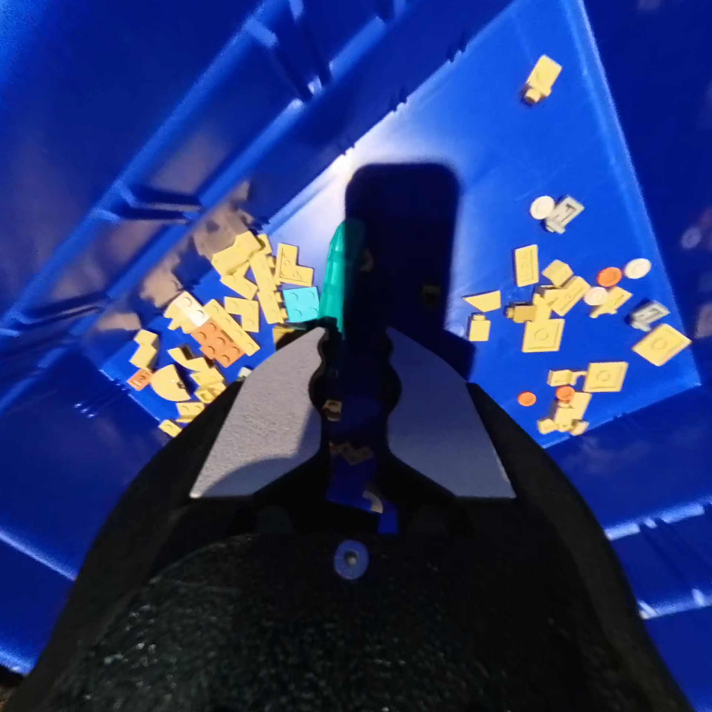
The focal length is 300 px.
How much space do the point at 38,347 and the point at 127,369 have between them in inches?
3.04

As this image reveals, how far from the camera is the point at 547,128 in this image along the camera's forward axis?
11.1cm

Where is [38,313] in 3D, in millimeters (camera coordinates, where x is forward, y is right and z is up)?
(80, -85, 11)

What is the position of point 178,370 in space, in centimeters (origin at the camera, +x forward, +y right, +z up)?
(16.7, -9.9, -0.8)

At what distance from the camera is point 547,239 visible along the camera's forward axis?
126 mm

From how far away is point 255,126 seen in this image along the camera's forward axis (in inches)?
2.80

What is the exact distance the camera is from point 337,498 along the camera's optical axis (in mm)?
200

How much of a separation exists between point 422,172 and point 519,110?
0.126ft

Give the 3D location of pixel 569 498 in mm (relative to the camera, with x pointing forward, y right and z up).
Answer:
(62, 45, -30)

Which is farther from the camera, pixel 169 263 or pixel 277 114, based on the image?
pixel 169 263

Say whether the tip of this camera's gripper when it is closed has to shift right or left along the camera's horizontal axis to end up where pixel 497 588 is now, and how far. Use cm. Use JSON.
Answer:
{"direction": "right", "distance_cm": 2.2}

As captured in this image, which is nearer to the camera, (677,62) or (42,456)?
(677,62)

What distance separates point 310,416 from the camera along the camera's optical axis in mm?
81

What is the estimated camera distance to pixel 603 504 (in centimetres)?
13.6

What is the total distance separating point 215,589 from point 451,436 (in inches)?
2.24

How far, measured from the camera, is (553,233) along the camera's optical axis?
0.125m

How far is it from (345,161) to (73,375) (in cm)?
16.8

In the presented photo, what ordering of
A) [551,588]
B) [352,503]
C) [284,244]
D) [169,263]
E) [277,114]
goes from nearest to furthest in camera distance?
[551,588]
[277,114]
[169,263]
[284,244]
[352,503]

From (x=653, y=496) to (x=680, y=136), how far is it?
0.136m

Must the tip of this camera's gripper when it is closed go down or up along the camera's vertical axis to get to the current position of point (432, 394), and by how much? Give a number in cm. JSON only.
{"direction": "down", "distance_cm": 2.2}

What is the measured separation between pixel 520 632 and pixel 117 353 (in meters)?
0.201

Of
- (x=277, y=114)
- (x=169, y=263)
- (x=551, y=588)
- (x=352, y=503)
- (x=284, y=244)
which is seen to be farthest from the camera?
(x=352, y=503)

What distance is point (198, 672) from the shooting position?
0.038 meters

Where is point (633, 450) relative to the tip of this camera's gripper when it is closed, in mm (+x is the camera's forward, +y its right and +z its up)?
(2, 136, -56)

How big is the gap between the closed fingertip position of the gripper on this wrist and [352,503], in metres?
0.123

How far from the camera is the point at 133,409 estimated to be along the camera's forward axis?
0.574ft

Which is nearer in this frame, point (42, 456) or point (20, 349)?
point (20, 349)
